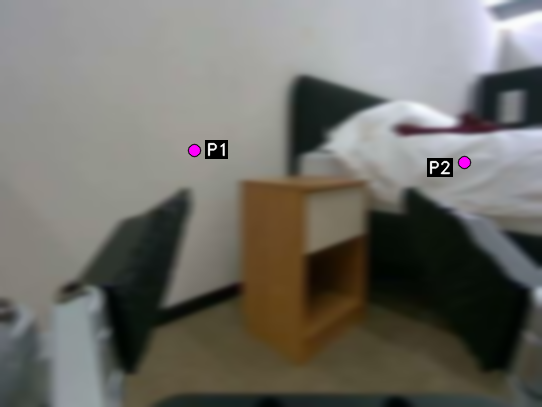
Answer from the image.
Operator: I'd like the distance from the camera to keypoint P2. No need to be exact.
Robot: 94 centimeters
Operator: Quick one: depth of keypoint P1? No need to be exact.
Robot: 117 centimeters
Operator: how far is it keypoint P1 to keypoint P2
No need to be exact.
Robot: 98 centimeters
